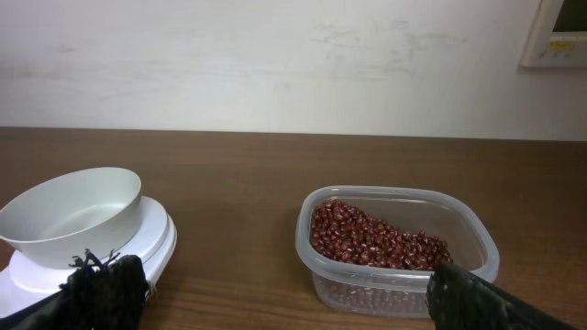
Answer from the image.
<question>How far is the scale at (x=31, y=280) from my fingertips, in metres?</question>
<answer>I estimate 0.297 m.</answer>
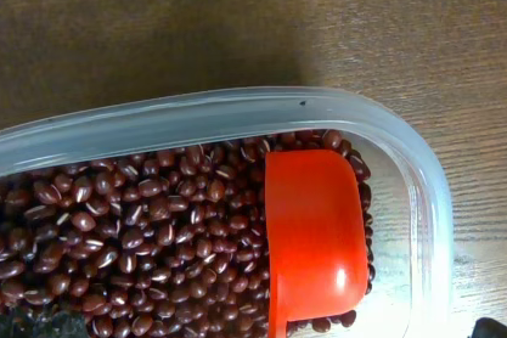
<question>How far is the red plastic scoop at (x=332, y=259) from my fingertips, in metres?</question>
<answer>I estimate 0.035 m.</answer>
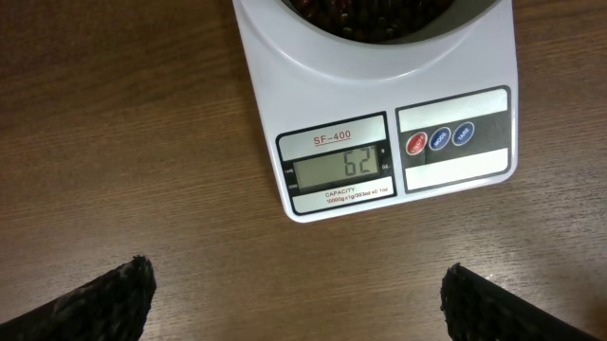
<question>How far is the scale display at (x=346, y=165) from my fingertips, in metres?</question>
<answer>I estimate 0.109 m.</answer>
